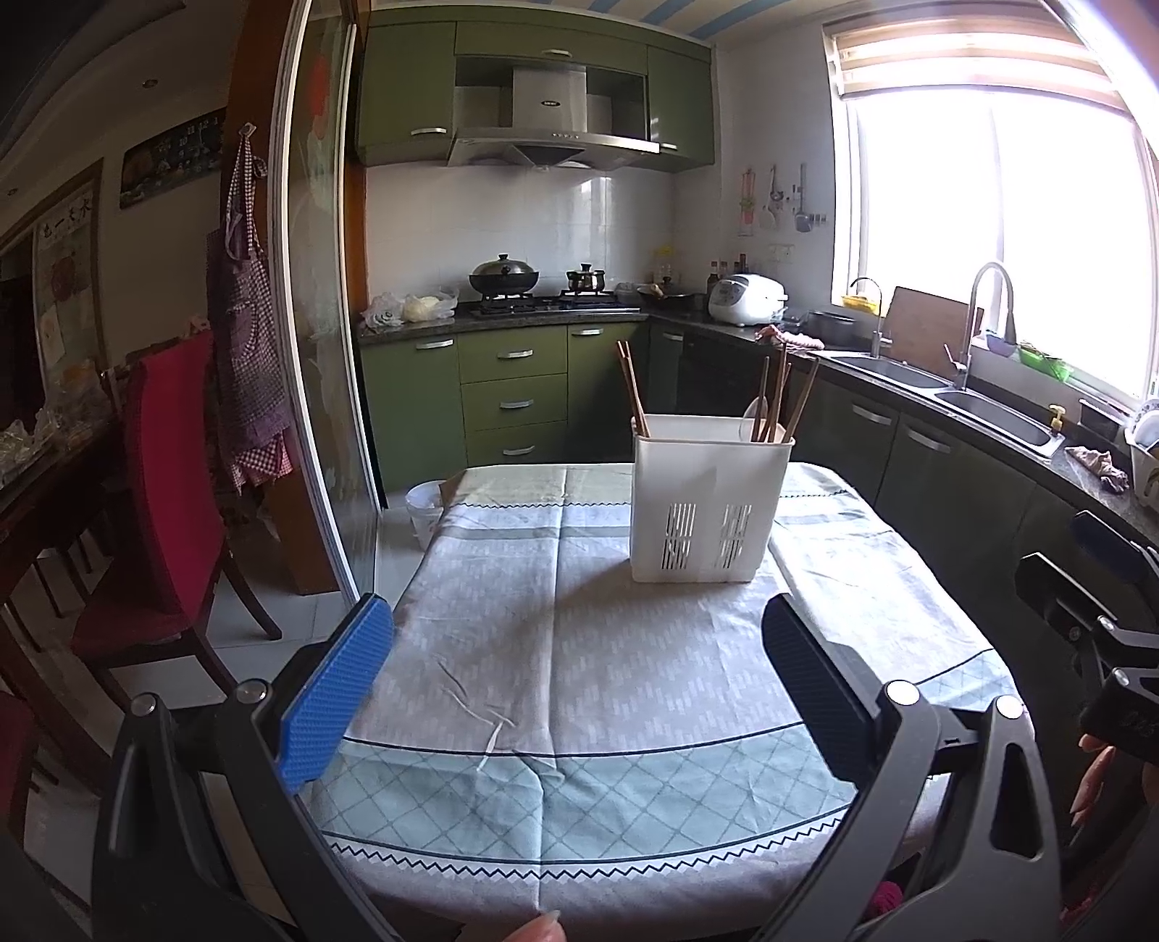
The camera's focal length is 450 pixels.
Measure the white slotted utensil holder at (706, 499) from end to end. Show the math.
Physical span ≈ 16.8 cm
Endpoints: (707, 581), (715, 416)
Span in pixels = √((715 - 707)² + (581 - 416)²) = 165 px
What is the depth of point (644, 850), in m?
0.204
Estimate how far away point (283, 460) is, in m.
1.153
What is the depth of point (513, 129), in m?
1.482
